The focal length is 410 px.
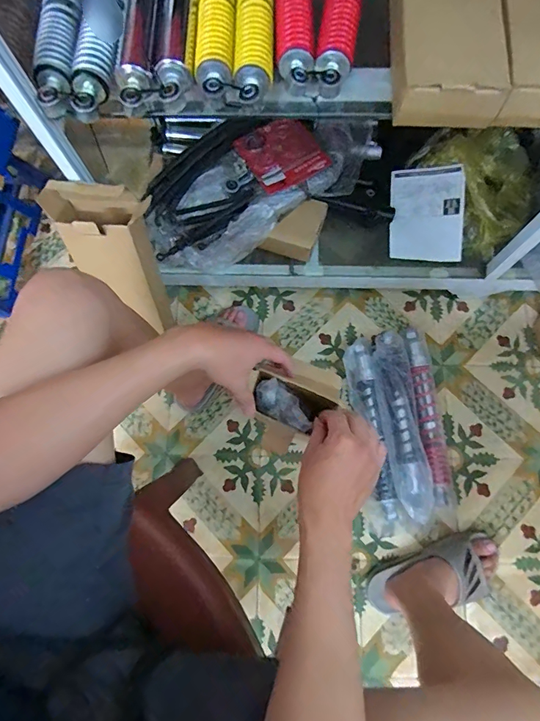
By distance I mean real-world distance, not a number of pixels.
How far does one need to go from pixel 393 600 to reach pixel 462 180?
827mm

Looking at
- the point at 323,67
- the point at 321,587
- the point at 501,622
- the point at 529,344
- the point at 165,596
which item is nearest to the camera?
the point at 321,587

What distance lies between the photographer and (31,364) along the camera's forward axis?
407 millimetres

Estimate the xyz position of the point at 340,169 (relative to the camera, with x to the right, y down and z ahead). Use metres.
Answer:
(0.144, -0.392, 0.842)

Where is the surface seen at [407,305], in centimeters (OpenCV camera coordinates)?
(31.9, -12.7, 94.9)

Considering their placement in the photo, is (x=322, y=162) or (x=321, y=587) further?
(x=322, y=162)

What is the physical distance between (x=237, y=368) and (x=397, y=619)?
0.655m

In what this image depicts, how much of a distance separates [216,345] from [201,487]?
0.522 metres

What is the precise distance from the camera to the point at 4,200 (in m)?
1.029

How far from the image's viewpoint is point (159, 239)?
0.834 m

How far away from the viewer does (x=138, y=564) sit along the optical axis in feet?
1.435

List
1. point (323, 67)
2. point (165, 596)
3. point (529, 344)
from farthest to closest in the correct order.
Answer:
point (529, 344)
point (323, 67)
point (165, 596)

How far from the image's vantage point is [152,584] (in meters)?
0.433

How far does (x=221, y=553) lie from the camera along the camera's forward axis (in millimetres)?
824

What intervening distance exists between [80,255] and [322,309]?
53.1cm

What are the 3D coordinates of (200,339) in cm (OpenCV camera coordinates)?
(-7.1, -2.1, 42.0)

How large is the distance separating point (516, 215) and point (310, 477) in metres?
0.740

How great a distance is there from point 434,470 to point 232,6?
812 millimetres

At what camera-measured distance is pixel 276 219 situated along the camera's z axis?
0.810 m

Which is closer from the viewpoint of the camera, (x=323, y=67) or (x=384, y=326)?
(x=323, y=67)

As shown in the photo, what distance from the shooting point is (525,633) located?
30.62 inches

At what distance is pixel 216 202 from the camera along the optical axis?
837 mm

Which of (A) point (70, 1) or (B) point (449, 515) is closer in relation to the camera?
(A) point (70, 1)
